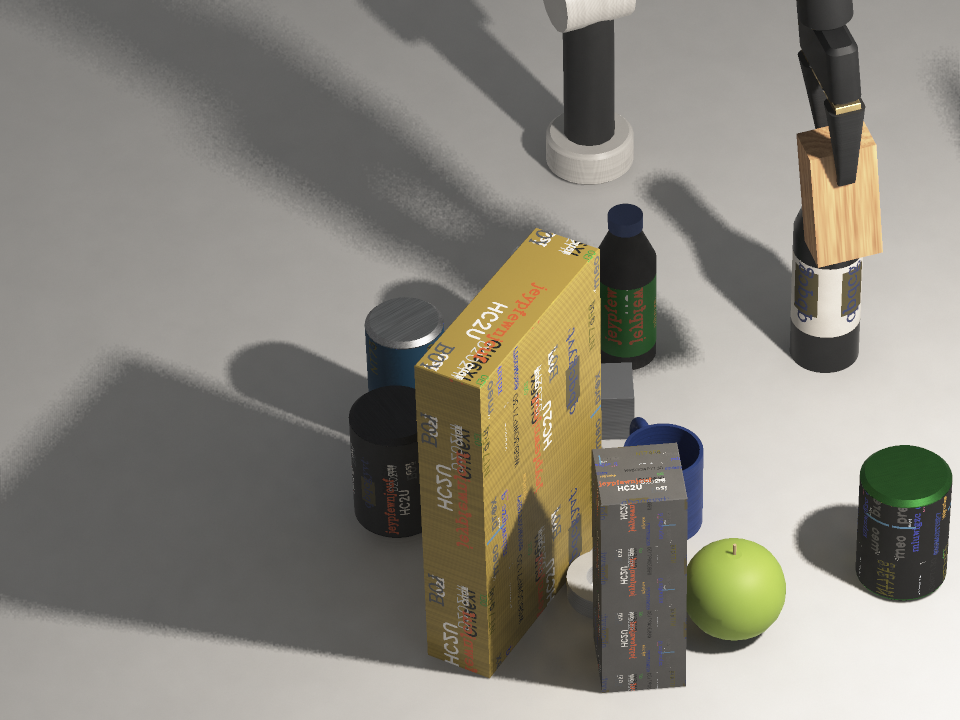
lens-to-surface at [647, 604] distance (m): 3.22
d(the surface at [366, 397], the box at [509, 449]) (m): 0.24
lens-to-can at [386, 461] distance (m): 3.36
